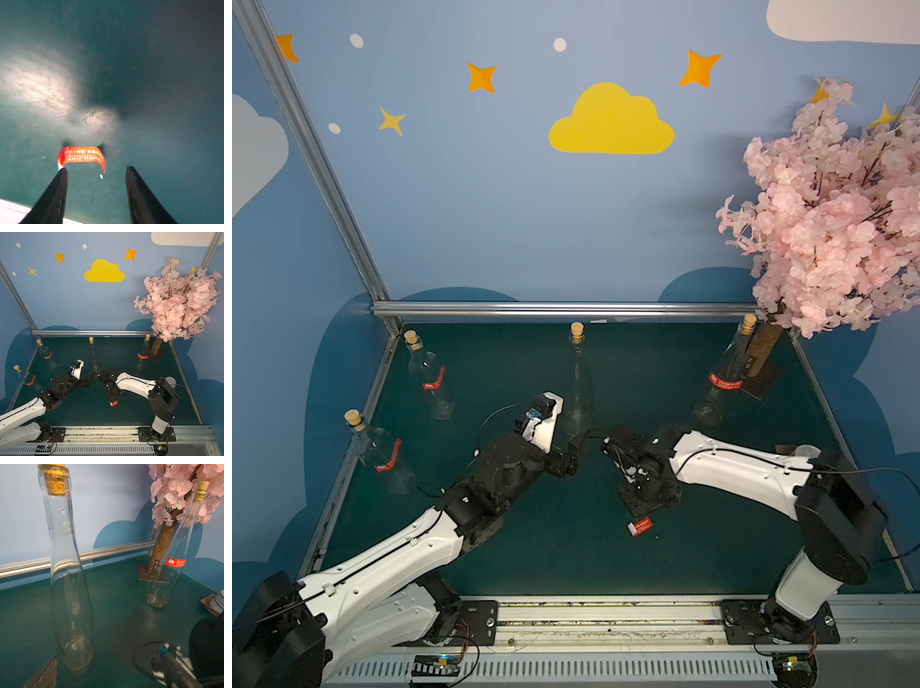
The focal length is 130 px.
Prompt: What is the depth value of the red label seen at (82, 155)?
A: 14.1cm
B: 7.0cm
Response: A

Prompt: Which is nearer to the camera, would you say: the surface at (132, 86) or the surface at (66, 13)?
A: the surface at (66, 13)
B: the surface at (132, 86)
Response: A

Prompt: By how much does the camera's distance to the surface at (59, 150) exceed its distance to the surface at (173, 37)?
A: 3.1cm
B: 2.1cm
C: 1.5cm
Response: A

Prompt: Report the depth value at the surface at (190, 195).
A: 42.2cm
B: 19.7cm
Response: B

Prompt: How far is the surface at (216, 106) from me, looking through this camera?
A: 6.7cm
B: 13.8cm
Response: B

